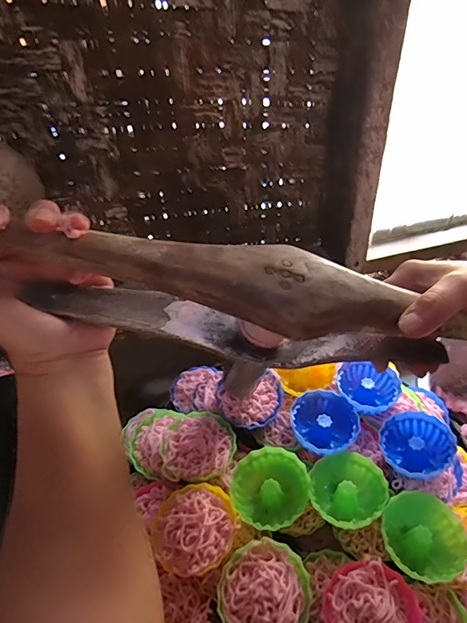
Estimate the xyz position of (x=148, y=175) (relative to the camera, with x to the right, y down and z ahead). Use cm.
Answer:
(-12.4, -20.2, 64.0)

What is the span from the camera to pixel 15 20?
18.71 inches

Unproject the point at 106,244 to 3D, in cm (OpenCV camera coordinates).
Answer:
(-7.3, -3.9, 25.2)

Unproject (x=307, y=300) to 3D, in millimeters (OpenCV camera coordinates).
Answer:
(45, -7, 249)

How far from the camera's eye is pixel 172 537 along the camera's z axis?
0.988ft

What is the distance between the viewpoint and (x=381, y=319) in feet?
0.846

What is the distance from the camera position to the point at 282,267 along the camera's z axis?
0.848 feet

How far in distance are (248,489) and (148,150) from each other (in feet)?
1.577

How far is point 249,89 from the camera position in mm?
579

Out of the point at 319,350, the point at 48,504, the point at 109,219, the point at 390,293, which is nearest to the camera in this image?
the point at 48,504

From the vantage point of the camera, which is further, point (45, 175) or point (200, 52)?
point (45, 175)

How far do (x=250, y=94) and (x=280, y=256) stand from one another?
16.34 inches

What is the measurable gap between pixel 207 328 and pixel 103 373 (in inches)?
3.00

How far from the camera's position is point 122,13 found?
0.496 m

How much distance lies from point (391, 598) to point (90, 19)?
2.049 ft

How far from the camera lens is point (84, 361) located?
28.7cm

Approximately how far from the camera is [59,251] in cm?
25.1

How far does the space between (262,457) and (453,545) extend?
157 mm

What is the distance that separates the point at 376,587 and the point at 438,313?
7.42 inches

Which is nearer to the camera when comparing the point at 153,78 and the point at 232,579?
the point at 232,579

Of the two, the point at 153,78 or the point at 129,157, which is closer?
the point at 153,78

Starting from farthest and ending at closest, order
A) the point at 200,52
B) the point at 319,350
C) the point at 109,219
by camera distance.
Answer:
the point at 109,219
the point at 200,52
the point at 319,350

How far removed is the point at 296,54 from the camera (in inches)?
22.00
